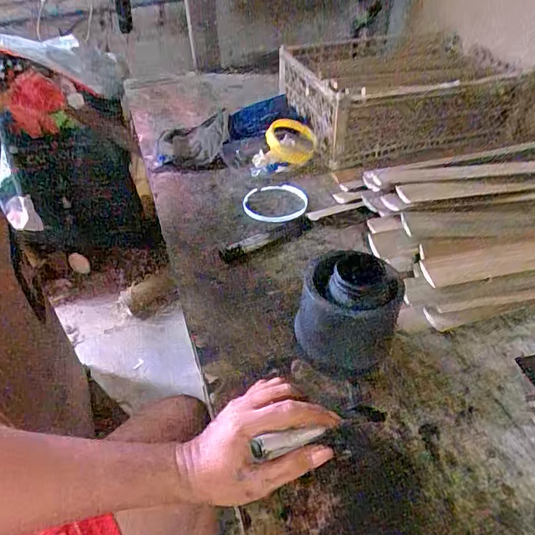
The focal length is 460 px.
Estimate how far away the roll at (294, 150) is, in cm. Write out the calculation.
Edge pixels: (266, 142), (316, 142)
True span ≈ 9.3 cm
Apparent span = 316 - 266 = 50 px
Distance from the camera = focal length × true span / apparent span = 460 × 9.3 / 50 = 85.6 cm
